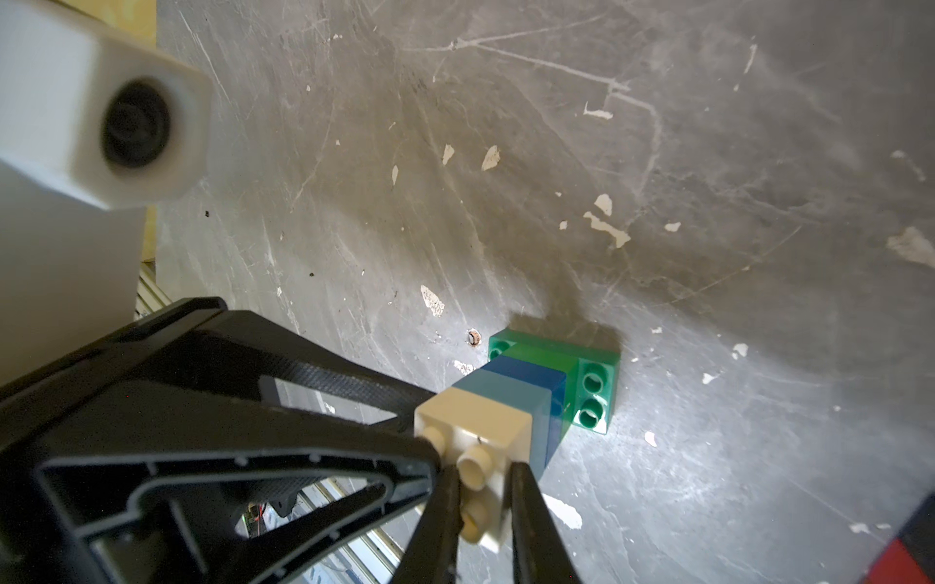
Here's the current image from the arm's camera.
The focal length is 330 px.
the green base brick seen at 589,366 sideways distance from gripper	right: 4.6 centimeters
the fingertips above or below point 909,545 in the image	above
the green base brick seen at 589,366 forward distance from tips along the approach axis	5.0 centimeters
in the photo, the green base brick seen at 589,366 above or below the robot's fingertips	above
